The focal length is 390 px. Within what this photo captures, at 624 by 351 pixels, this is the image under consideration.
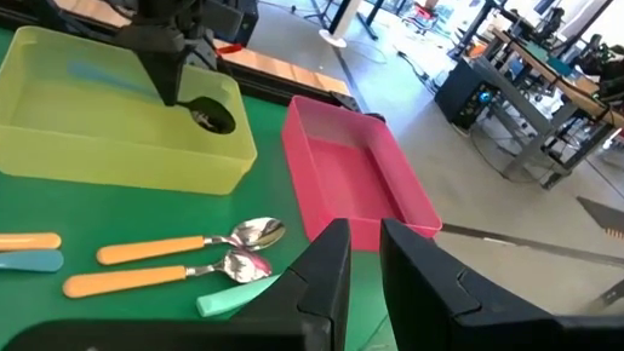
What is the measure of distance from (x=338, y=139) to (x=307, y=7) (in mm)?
3828

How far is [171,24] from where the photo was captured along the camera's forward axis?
38.8 centimetres

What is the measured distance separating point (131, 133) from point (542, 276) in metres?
2.518

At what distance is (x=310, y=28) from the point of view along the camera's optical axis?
12.591 feet

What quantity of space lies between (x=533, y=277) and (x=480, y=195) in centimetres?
68.3

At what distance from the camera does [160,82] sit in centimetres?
46.4

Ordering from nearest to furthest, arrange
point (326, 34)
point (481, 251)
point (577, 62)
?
point (481, 251) → point (577, 62) → point (326, 34)

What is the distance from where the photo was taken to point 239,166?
1.502 feet

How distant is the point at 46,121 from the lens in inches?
17.82

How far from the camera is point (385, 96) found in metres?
3.360

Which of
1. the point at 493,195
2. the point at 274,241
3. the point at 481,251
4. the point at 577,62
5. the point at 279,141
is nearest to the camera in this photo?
the point at 274,241

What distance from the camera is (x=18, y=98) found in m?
0.455

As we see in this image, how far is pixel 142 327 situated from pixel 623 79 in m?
3.733

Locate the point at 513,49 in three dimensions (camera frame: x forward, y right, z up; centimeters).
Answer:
(332.9, 177.1, 111.3)

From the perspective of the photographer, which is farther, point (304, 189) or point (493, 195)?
point (493, 195)

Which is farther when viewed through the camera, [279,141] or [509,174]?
[509,174]

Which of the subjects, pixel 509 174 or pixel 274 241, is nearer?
pixel 274 241

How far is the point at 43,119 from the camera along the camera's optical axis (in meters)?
0.453

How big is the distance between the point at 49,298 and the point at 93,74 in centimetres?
30.1

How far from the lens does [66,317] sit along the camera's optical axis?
0.321 m

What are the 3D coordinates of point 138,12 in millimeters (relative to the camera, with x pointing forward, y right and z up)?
(421, -181, 172)

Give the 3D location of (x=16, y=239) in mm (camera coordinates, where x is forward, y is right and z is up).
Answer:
(340, -245, -53)

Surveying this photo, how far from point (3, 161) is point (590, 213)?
13.546 ft
